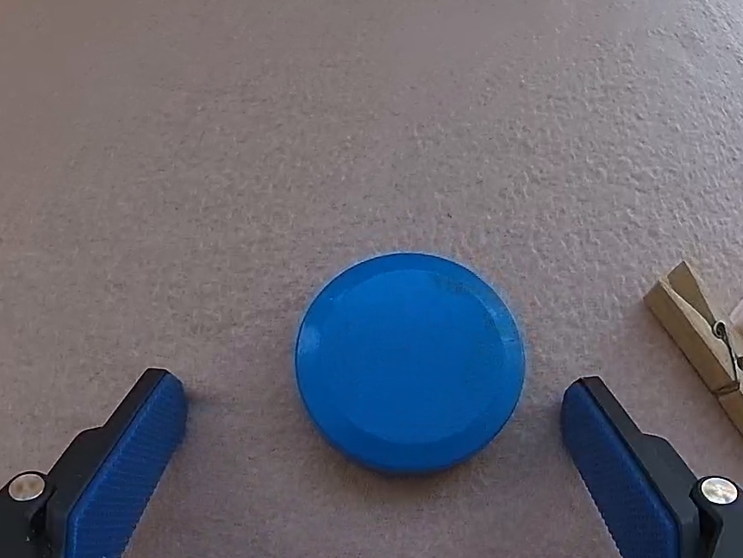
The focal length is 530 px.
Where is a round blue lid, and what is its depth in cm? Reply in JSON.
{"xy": [408, 360], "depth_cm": 10.9}
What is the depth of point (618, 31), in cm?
19.1
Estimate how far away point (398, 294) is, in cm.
11.7
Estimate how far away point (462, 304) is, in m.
0.12
